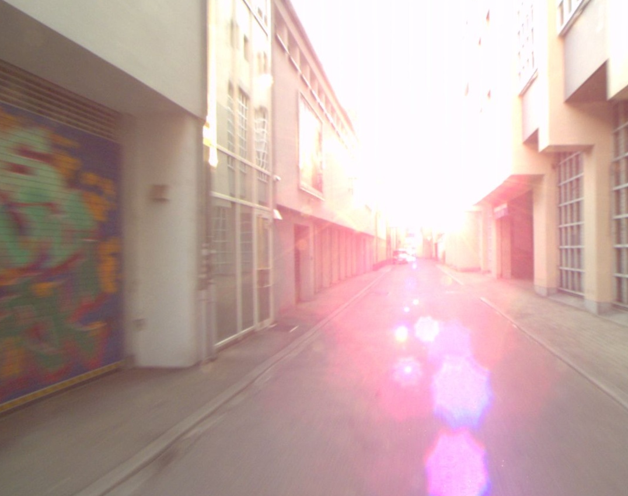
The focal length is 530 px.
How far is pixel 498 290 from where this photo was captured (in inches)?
718

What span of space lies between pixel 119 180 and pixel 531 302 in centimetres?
1116

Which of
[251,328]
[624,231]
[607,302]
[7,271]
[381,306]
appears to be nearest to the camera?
[7,271]

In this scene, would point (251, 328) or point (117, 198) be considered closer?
point (117, 198)

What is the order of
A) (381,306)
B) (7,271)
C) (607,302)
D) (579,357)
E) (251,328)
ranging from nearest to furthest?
1. (7,271)
2. (579,357)
3. (607,302)
4. (251,328)
5. (381,306)

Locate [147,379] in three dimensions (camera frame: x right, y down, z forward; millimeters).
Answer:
(-2071, 1735, 7587)

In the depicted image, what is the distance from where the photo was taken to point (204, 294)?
7781 mm

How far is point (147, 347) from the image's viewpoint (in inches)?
298

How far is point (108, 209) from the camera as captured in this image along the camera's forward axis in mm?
7350

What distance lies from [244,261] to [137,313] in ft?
8.55

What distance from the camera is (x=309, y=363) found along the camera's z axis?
26.9ft

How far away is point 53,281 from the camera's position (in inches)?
249

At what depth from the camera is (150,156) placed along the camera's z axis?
297 inches

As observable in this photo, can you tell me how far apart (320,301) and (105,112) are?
11.5 m

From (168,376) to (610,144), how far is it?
940cm

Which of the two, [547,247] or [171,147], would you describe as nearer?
[171,147]

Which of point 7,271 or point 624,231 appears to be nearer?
point 7,271

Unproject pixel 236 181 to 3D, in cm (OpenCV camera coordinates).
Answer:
(-119, -113, 947)

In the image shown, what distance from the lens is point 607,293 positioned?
10276 millimetres

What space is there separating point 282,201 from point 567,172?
7926 mm

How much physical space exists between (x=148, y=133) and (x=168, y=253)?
1.61 meters

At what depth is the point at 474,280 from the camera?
24592mm

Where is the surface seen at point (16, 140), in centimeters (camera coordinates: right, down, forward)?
(-279, -104, 587)
